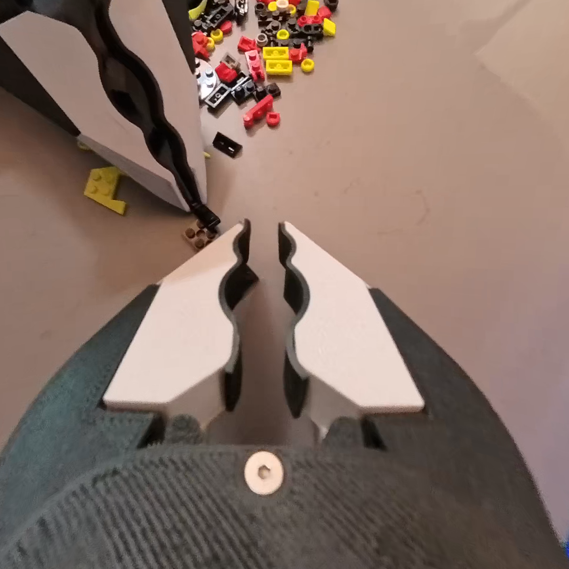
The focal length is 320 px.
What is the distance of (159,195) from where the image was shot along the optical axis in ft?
0.53

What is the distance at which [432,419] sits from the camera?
66 mm

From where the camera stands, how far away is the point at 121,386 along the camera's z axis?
0.220 ft

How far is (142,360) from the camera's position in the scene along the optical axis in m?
0.07

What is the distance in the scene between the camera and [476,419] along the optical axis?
6.7 cm

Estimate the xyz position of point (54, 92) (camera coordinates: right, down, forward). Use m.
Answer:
(-0.090, -0.076, 0.112)

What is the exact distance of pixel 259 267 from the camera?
0.578ft

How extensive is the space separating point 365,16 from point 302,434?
0.26m

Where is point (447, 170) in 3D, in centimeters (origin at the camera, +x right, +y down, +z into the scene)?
(9.5, -6.9, 18.8)

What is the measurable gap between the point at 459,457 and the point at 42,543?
6.5 centimetres

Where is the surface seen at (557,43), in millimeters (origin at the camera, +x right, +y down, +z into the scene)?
(175, -157, 202)

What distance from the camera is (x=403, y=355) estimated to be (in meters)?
0.08

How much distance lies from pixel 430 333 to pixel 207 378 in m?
0.14

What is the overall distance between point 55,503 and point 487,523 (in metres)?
0.06

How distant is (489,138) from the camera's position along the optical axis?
0.19 metres

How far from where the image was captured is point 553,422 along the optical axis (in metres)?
0.17
